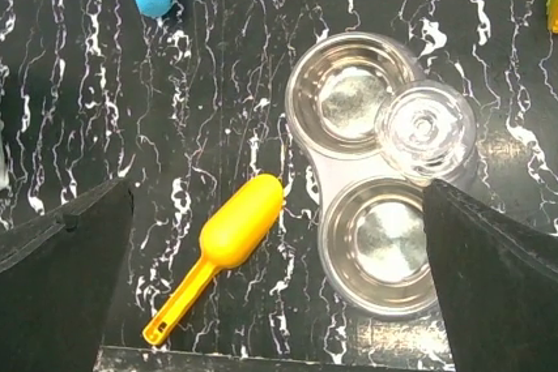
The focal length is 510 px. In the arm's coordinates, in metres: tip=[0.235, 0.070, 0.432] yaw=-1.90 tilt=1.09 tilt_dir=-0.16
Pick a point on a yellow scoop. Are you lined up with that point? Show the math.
Yellow scoop: pixel (234, 230)
Going straight down, the gripper lands at: (401, 219)
Error right in the picture ≈ -0.178 m
Error up in the picture ≈ -0.012 m
Picture right, in the arm's axes = (cos(yaw), sin(yaw)) = (cos(-1.90), sin(-1.90)) = (-0.323, -0.946)
Picture up, in the arm's axes = (-sin(yaw), cos(yaw)) = (0.946, -0.323)
Move = error right × picture right + error up × picture up = -0.178 × (-0.323, -0.946) + (-0.012) × (0.946, -0.323) = (0.046, 0.172) m
Target = tip + move = (0.235, 0.070) + (0.046, 0.172) = (0.281, 0.242) m
Distance to move = √(0.046² + 0.172²) = 0.178 m
Lined up (within 0.02 m)? 0.178 ≥ 0.02, so no
